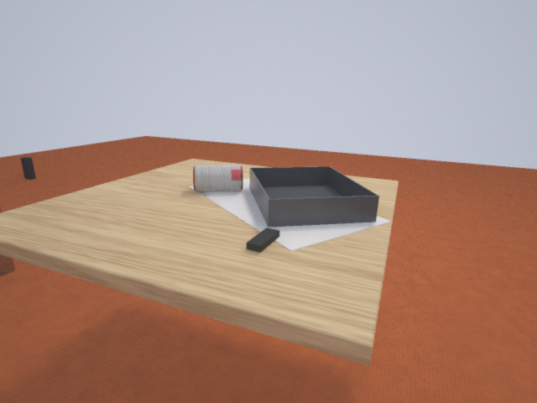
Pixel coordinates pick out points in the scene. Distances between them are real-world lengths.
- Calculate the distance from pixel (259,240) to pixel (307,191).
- approximately 34.5 cm
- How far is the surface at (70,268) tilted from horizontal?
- approximately 90 degrees
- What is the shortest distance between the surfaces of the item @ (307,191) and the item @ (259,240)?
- approximately 3.1 cm
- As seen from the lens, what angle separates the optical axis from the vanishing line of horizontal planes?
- approximately 18 degrees
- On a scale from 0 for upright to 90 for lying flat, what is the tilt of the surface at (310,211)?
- approximately 0 degrees
